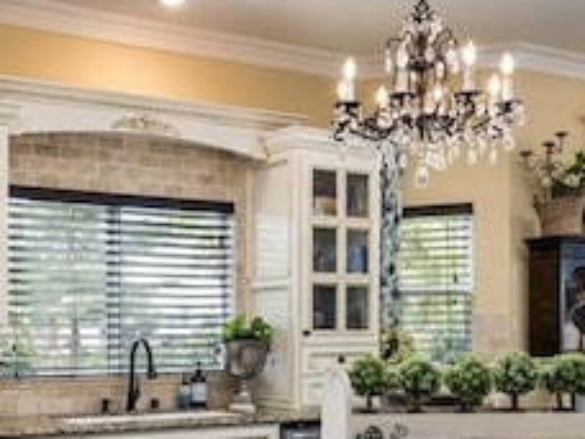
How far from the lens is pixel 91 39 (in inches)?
192

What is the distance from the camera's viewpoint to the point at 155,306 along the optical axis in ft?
16.3

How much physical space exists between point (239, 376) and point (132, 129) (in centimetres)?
156

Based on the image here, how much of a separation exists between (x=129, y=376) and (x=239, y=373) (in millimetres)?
669

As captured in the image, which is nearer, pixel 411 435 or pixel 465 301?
pixel 411 435

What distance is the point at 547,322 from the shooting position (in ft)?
19.3

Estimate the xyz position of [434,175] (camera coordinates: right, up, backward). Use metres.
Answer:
(0.88, 0.25, -6.01)

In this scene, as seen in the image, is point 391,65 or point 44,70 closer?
point 391,65

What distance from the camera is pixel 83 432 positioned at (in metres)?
3.87

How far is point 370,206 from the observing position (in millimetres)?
5381

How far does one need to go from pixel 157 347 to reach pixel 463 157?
236 cm

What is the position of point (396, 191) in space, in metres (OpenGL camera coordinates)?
(0.61, 0.15, -5.73)

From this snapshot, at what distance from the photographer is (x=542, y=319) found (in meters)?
5.91

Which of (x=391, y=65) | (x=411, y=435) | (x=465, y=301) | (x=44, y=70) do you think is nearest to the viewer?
(x=411, y=435)

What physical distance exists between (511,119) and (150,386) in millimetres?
2483

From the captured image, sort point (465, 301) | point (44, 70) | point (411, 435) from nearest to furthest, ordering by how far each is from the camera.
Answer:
point (411, 435) → point (44, 70) → point (465, 301)

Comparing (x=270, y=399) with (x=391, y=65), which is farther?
(x=270, y=399)

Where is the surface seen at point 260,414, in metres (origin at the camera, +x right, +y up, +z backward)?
(-0.17, -1.03, -4.60)

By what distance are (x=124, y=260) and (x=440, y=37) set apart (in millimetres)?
2251

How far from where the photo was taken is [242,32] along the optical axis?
17.6ft

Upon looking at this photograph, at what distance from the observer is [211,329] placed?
517 centimetres

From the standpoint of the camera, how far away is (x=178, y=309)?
16.6ft
